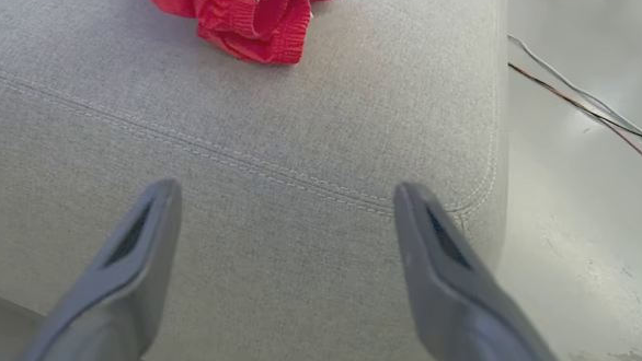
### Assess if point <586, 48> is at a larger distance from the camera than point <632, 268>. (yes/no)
Yes.

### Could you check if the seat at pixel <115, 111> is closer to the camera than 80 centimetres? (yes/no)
Yes.

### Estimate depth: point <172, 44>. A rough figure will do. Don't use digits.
Thirty-seven centimetres.

